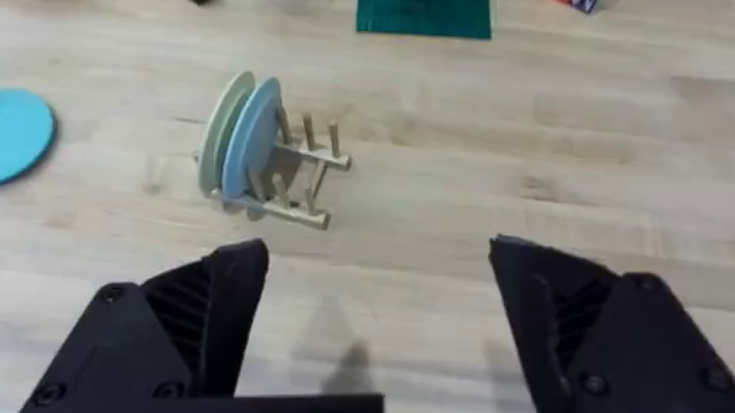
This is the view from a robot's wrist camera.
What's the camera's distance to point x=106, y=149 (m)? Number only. 0.506
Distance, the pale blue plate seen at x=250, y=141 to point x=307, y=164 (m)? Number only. 0.109
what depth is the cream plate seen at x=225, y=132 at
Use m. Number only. 0.398
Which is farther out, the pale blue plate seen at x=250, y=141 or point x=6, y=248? point x=6, y=248
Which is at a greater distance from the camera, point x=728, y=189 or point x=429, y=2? point x=429, y=2
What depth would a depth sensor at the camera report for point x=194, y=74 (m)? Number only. 0.549
